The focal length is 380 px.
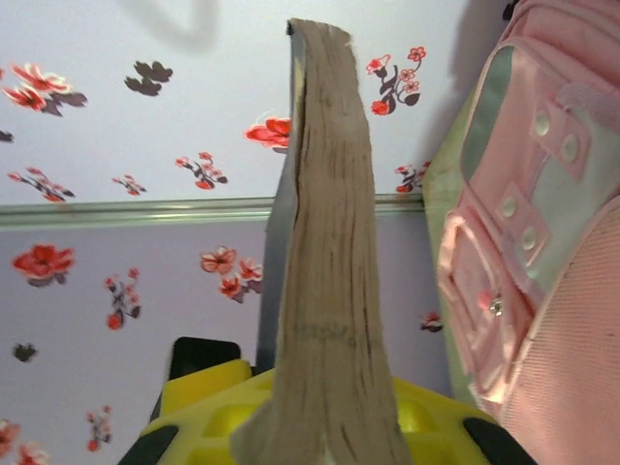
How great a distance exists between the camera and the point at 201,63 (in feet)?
1.425

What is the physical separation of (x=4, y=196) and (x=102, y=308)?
0.277 m

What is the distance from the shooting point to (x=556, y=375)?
205 millimetres

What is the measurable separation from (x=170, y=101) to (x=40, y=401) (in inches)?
21.67

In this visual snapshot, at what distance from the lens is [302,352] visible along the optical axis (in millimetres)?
61

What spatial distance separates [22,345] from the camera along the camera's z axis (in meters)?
0.660

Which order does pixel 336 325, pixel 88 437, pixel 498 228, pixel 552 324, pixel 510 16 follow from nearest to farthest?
pixel 336 325
pixel 552 324
pixel 498 228
pixel 510 16
pixel 88 437

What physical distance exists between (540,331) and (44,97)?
0.585m

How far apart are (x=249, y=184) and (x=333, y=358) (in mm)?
653

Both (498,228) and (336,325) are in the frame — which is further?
(498,228)

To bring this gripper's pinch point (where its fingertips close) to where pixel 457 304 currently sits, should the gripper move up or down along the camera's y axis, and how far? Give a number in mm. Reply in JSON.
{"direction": "down", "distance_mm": 36}

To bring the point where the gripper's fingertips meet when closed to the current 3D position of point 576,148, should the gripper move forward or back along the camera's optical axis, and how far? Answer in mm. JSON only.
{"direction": "forward", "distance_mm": 96}

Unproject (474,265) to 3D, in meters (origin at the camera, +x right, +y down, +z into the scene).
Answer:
(0.145, 0.029, 0.338)

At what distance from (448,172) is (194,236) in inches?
18.91

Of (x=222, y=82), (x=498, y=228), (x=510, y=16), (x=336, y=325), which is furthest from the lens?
(x=222, y=82)

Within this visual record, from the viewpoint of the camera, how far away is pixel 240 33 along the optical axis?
39.9 cm

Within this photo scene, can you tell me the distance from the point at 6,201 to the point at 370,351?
885 mm

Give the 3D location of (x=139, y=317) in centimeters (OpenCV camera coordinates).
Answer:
(-31.4, 15.3, 68.2)

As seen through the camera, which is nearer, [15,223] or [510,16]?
[510,16]

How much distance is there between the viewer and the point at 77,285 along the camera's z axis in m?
0.701

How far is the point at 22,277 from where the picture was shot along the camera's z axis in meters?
0.703

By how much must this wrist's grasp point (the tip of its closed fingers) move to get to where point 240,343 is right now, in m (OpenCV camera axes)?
(-0.129, 0.159, 0.574)

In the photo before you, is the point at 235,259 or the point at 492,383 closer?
the point at 492,383

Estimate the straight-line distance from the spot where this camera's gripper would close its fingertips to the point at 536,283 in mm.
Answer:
184

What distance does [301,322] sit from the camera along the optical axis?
2.49 inches

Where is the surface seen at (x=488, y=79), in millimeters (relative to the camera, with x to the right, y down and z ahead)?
(136, -119, 289)

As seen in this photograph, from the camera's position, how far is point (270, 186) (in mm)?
699
